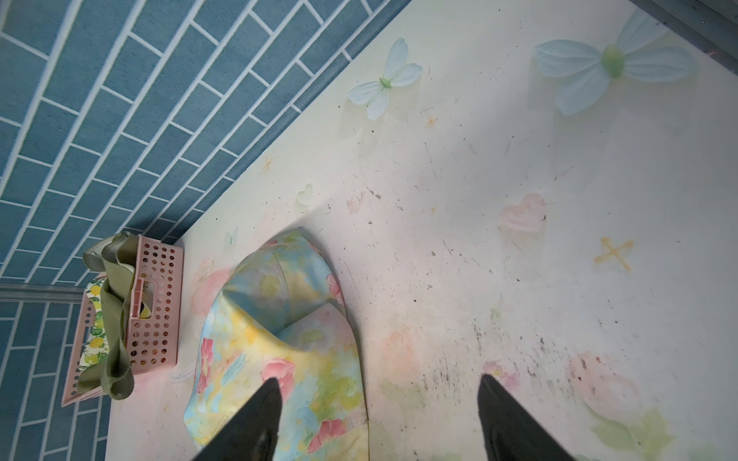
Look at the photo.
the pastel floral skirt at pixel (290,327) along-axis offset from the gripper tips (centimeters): 14.1
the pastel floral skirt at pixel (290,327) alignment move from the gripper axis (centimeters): left by 8.4, down by 10.7
